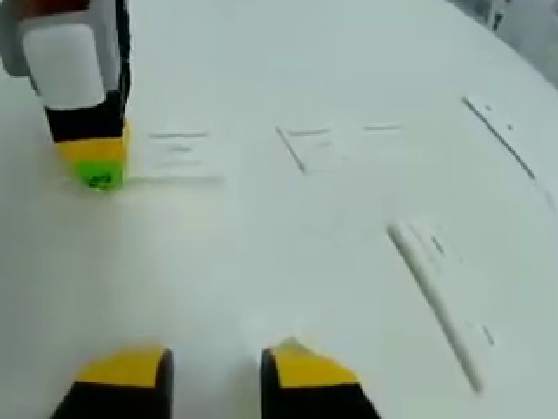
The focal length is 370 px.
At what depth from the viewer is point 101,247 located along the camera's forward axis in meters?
0.138

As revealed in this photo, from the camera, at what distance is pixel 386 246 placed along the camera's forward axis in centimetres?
18.8

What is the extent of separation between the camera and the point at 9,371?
0.095 m

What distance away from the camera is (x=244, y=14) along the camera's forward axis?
1.083 ft

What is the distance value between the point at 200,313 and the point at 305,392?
61 mm

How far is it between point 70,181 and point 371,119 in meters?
0.208

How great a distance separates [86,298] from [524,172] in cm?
36.8

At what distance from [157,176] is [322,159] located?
97 mm

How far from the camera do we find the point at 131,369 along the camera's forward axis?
0.088 meters

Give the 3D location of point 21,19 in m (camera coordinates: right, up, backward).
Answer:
(-0.061, 0.046, -0.064)

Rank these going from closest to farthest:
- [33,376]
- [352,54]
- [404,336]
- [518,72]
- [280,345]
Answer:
[33,376], [280,345], [404,336], [352,54], [518,72]

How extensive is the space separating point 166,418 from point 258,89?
0.214 metres

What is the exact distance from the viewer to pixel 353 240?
7.21 inches

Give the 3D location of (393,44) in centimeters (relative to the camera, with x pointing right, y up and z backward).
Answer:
(14.8, 19.5, -40.3)

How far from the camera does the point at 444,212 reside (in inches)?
8.67

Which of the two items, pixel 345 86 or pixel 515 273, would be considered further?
pixel 345 86

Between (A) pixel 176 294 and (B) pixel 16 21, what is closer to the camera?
(B) pixel 16 21

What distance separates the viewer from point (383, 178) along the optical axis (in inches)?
8.78

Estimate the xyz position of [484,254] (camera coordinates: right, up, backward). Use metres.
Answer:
(0.132, -0.031, -0.208)

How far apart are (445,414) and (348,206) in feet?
0.395

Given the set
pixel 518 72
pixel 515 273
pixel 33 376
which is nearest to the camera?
pixel 33 376

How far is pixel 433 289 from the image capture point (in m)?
0.178
